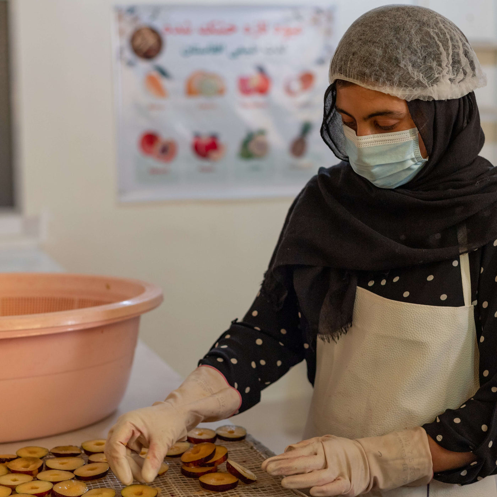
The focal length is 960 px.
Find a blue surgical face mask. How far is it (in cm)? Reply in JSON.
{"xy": [385, 156], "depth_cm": 155.3}
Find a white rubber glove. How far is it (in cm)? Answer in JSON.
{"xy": [167, 423], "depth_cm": 147.4}
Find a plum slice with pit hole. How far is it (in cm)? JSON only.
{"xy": [218, 481], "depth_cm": 142.9}
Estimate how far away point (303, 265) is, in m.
1.657
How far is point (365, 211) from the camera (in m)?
1.636
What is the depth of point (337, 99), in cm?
161.0
